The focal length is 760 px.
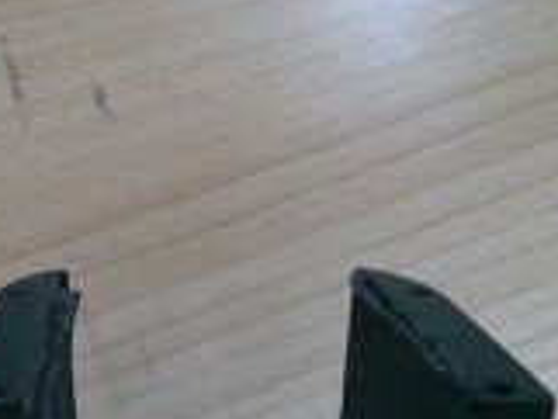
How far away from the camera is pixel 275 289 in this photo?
163mm

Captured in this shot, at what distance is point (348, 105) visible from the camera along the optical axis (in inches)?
7.85

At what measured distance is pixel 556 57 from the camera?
0.211m

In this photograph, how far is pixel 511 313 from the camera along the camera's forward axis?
0.161 m

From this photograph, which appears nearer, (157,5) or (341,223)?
(341,223)

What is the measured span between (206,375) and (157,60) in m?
0.098

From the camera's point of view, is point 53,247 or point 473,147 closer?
point 53,247

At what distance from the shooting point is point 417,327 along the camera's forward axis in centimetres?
8.7

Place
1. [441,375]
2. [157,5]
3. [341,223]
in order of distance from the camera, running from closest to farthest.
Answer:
[441,375]
[341,223]
[157,5]

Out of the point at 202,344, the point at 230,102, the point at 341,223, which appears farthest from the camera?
the point at 230,102

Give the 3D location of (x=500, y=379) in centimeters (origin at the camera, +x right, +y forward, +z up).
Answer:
(2.1, 7.7, -1.7)

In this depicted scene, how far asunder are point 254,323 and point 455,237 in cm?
4.9

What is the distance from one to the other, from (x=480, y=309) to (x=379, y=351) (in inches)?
2.89

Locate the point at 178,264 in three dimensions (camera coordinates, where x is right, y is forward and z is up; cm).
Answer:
(-2.3, 16.6, -1.2)

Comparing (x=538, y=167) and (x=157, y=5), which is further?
(x=157, y=5)

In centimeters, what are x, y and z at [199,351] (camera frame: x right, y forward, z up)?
(-1.6, 15.3, -2.9)

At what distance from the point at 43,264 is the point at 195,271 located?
3.5 cm

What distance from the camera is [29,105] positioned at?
19.9 centimetres

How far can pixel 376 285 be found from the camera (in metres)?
0.097

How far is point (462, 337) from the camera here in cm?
8.5

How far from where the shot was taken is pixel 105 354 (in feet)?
0.496

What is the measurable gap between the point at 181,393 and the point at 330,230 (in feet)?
0.168

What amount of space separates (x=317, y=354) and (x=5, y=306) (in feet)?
0.259
